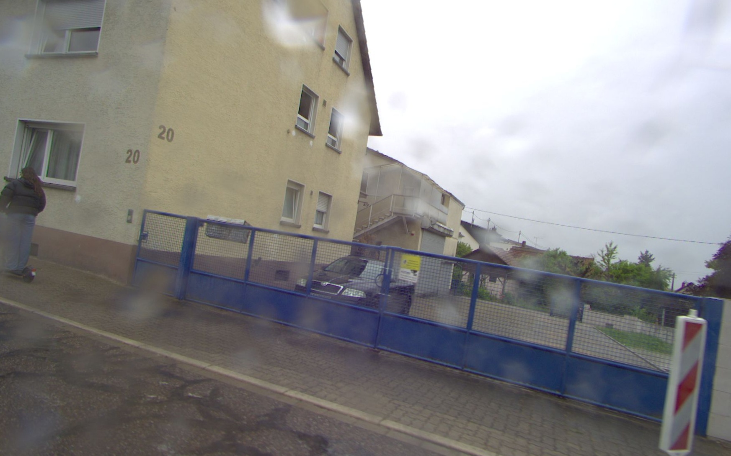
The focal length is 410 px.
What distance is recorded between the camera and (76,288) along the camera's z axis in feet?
24.6

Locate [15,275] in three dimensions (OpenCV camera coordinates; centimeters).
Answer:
(-588, 77, 710)

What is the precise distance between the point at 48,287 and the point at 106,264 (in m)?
1.38

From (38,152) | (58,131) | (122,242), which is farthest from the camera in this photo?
(38,152)

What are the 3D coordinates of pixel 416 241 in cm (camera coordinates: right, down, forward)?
(280, 70, 2256)

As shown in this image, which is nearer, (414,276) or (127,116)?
(414,276)

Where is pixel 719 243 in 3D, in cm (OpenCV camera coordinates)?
(2960, 125, 3367)

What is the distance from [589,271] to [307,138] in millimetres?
30380

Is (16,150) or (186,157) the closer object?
(186,157)

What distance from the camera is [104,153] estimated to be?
29.0ft

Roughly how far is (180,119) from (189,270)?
3.27 metres

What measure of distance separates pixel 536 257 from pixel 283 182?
40010mm

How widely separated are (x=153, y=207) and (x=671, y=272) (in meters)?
53.4

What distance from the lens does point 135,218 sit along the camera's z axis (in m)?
8.31

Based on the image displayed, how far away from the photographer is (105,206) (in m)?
8.71

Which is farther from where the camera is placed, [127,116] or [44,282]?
[127,116]

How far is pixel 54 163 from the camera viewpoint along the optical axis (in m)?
10.2

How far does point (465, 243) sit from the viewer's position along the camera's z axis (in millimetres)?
54239

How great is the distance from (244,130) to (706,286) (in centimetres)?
3980

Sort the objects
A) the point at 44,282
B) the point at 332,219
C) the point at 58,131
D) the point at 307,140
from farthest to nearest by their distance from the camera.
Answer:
1. the point at 332,219
2. the point at 307,140
3. the point at 58,131
4. the point at 44,282

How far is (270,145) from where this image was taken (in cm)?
1177

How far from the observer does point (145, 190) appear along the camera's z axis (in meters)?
8.39

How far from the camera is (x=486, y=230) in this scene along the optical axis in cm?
6487
